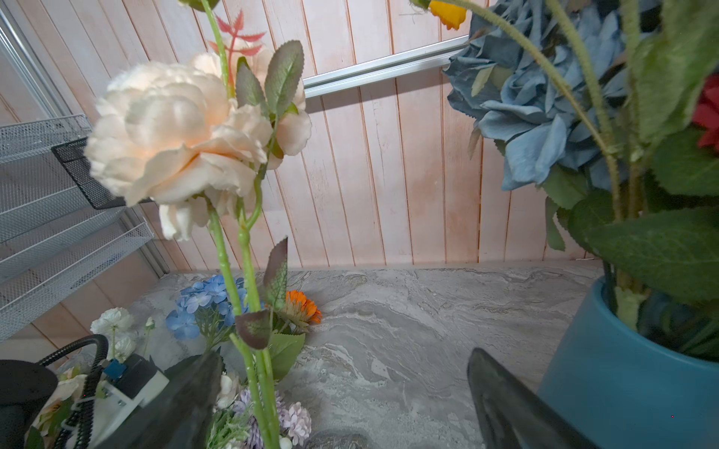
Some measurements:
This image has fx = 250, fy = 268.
If the peach flower at (175,132) were turned to face away from the blue vase at (622,388), which way would it face in the image, right or left? Left.
Going sideways from the right border of the picture to the blue vase at (622,388), would the path cross the peach flower at (175,132)'s horizontal position? No.
